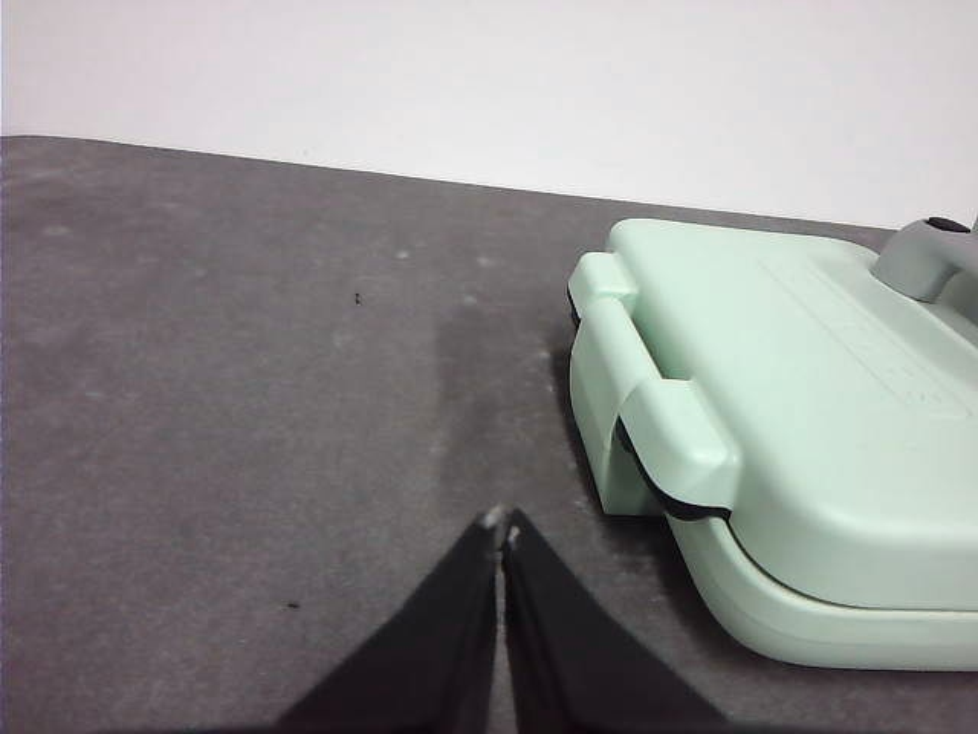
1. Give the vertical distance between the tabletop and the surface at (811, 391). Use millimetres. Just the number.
88
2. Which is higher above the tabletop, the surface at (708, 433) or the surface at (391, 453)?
surface at (708, 433)
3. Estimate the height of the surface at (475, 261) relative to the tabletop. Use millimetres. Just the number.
0
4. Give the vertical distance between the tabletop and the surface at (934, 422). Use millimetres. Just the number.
89
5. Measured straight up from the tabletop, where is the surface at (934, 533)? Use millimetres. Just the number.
84
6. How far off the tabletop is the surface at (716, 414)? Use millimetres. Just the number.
81
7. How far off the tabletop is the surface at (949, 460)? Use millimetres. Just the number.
89
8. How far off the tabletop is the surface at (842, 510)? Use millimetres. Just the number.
85
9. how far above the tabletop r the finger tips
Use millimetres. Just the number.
123
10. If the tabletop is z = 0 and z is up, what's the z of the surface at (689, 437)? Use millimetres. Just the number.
79
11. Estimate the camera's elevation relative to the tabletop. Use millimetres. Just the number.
212
